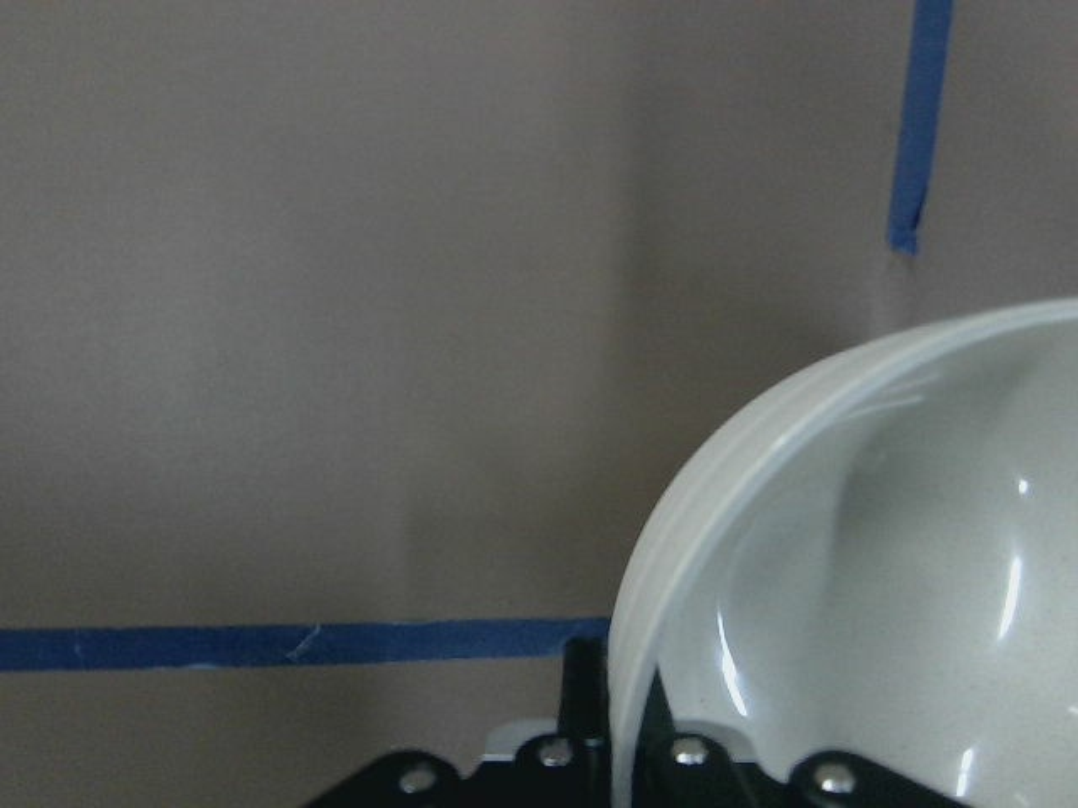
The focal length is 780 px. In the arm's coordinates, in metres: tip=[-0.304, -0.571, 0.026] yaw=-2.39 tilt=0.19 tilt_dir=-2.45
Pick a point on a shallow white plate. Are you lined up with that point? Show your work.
Shallow white plate: pixel (851, 576)
Spot straight below the gripper: (570, 626)
Error right in the image: about 0.073 m
Error up in the image: about 0.008 m
Image right, in the arm's axes = (cos(yaw), sin(yaw)) = (cos(-2.39), sin(-2.39)) = (-0.731, -0.683)
Image up, in the arm's axes = (-sin(yaw), cos(yaw)) = (0.683, -0.731)
Move = error right * image right + error up * image up = 0.073 * (-0.731, -0.683) + 0.008 * (0.683, -0.731) = (-0.048, -0.056) m
Target = tip + move = (-0.304, -0.571) + (-0.048, -0.056) = (-0.352, -0.627) m
Length of the move = sqrt((-0.048)^2 + (-0.056)^2) = 0.074 m
Lined up (within 0.02 m)? 0.074 >= 0.02, so no
